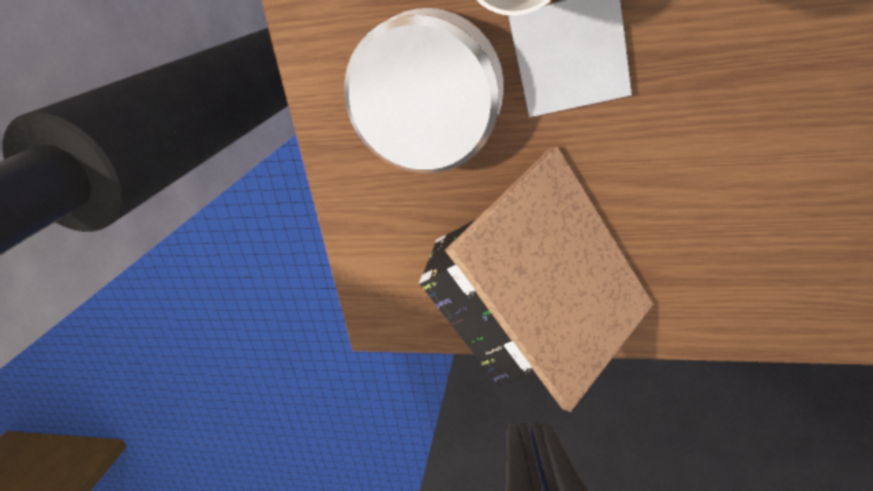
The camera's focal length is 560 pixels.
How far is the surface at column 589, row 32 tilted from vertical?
Approximately 90°
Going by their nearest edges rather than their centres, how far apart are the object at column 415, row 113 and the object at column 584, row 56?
Approximately 1 cm
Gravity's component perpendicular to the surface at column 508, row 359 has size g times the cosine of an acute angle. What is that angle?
Approximately 0°
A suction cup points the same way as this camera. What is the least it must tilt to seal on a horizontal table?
Approximately 32°
